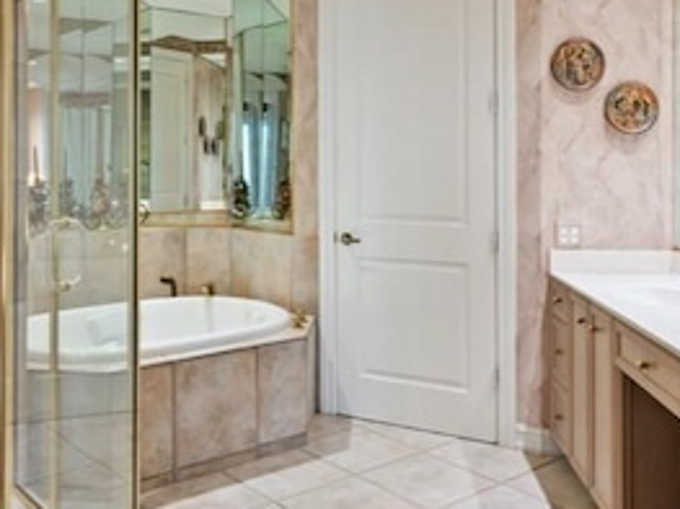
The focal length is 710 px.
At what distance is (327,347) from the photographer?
148 inches

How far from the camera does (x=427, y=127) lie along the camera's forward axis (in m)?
3.40

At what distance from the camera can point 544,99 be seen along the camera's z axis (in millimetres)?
3183

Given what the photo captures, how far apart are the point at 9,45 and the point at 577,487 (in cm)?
272

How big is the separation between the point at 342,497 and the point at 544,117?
181 centimetres

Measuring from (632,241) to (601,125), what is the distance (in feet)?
1.72

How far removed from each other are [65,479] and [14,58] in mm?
1263

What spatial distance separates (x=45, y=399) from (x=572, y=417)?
6.63 feet

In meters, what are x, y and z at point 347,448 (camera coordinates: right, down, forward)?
(0.02, 0.86, 3.41)

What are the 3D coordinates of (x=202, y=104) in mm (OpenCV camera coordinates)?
(-792, -871, 3930)

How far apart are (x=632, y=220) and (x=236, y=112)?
2.10m

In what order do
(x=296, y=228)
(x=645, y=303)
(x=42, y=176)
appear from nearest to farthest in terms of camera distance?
1. (x=42, y=176)
2. (x=645, y=303)
3. (x=296, y=228)

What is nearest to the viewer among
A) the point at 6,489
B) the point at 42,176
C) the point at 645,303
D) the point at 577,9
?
the point at 6,489

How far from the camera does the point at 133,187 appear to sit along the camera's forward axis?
7.28 feet

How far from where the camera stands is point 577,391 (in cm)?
292

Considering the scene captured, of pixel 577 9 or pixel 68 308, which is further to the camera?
pixel 577 9

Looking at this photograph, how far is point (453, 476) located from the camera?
3153 mm

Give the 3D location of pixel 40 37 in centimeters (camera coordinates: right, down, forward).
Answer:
(-78, -57, 173)

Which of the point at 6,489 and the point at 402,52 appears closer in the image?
the point at 6,489

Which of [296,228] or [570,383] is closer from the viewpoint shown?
[570,383]

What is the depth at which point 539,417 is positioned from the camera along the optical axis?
341 centimetres

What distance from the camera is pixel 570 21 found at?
313 cm

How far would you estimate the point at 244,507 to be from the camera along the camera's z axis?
9.29 ft
